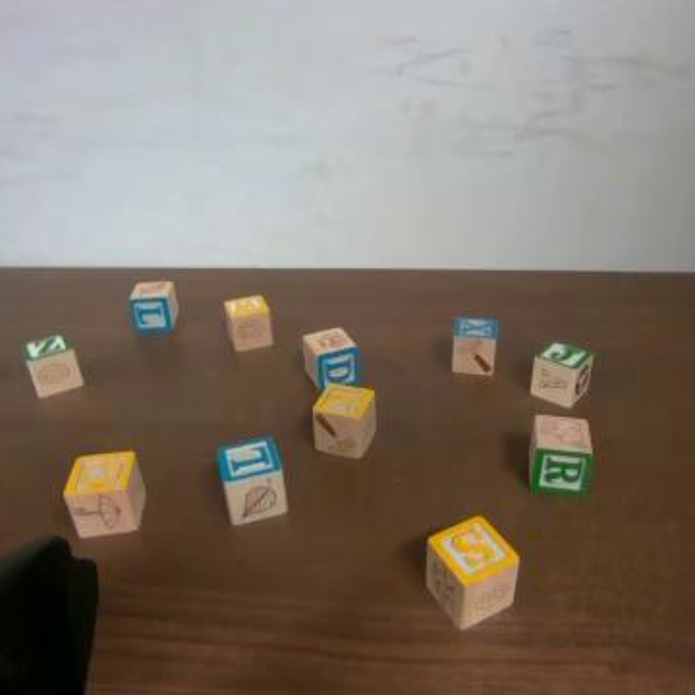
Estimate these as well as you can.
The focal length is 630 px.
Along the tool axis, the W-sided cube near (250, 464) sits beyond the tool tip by 194 mm.
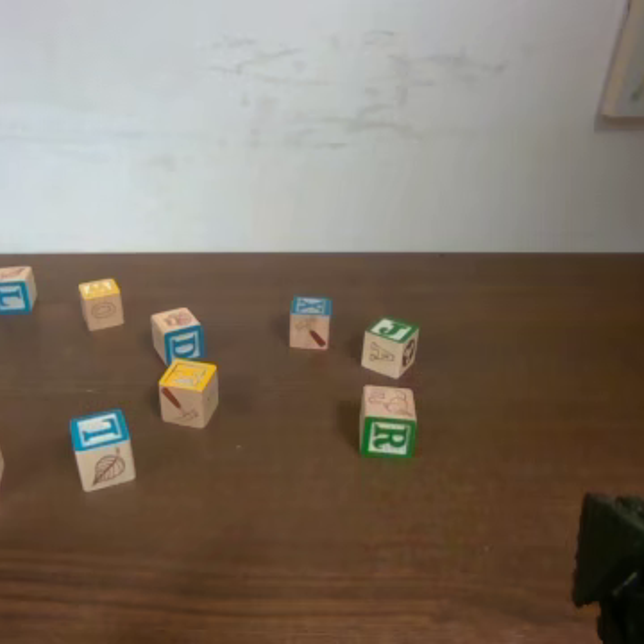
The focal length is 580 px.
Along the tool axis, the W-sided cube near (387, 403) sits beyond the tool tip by 220 mm.
